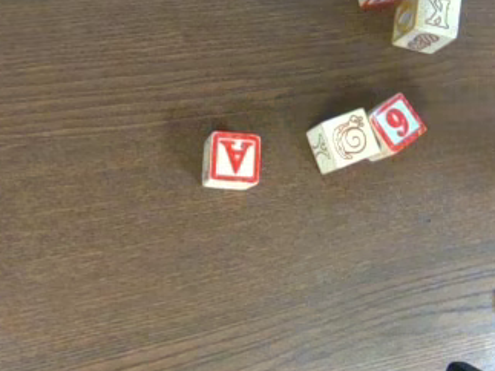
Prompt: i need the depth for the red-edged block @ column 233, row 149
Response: 29.6 cm, roughly.

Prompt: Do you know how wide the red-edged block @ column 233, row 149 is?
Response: Around 3.3 cm across.

